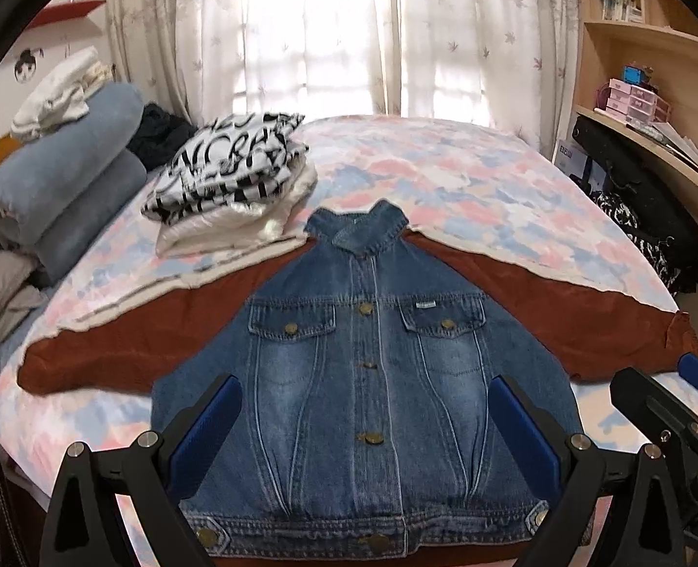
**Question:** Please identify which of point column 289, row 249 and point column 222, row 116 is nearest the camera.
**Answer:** Point column 289, row 249

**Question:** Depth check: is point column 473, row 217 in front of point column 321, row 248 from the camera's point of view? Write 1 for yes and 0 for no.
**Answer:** 0

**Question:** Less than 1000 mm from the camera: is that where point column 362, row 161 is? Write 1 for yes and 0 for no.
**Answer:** 1

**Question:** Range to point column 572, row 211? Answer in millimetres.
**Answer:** 597 mm

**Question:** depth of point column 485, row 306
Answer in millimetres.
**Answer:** 394 mm

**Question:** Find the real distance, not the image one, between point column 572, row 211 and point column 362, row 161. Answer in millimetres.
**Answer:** 594 mm

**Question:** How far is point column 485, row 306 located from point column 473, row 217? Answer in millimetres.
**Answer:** 271 mm

